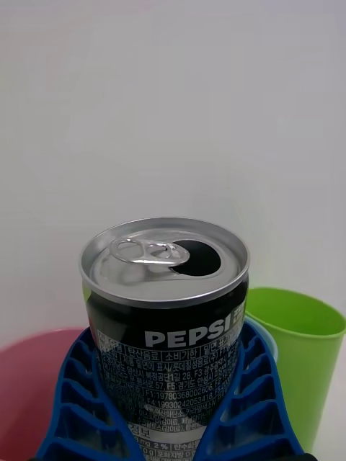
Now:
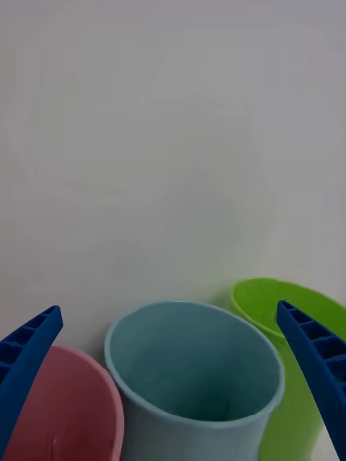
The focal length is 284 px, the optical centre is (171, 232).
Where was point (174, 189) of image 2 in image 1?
[188, 217]
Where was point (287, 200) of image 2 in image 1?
[283, 222]
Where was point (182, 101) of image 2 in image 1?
[192, 152]
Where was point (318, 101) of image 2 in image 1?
[303, 142]
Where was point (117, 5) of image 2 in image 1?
[145, 93]
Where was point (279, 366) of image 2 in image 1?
[273, 349]
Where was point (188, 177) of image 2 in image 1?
[199, 207]
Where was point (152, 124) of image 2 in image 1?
[171, 170]
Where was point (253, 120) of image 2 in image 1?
[248, 161]
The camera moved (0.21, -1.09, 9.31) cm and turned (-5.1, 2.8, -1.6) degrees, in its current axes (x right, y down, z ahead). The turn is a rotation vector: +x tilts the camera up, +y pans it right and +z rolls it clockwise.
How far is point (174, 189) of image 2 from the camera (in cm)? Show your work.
Match in image 1: (188, 217)
Lens distortion: small
With the camera's turn undone = (188, 217) rotated by (5.1, -2.8, 1.6) degrees = (175, 192)
Shift in y = 192 - 189 = 3 px, too small to triangulate
Depth ≈ 31.3 cm
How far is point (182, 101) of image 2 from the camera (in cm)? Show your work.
Match in image 1: (192, 152)
Lens distortion: small
With the camera's turn undone = (192, 152) rotated by (5.1, -2.8, 1.6) degrees = (181, 125)
Shift in y = 125 - 101 = 24 px
Pixels from centre = 125 - 232 = -107 px
Depth = (focal length · move down - pixels from centre · move ahead) / shift = (284 · (-1.09) - (-107) · 9.31) / 24 = (-309.56 - (-996.17)) / 24 = 686.61 / 24 = 28.6 cm
